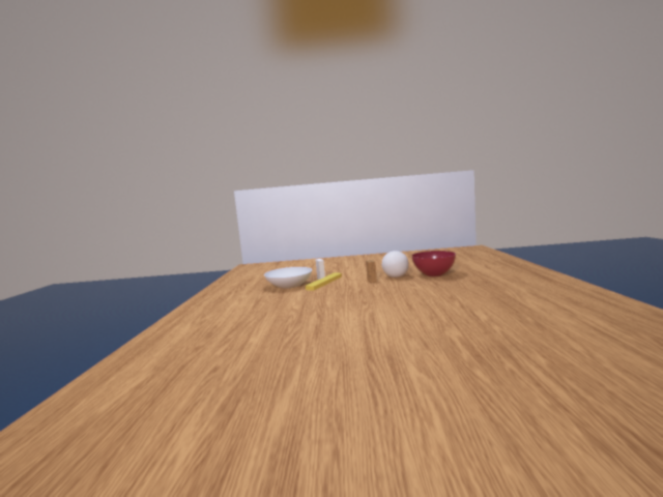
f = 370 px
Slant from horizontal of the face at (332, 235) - 90 deg
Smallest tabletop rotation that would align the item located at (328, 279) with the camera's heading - 31 deg
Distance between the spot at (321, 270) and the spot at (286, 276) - 11 cm
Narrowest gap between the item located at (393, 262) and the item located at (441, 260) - 1 cm
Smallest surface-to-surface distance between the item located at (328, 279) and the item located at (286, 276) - 2 cm
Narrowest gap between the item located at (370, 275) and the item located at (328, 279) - 9 cm
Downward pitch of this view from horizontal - 8 deg
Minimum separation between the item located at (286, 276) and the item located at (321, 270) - 2 cm
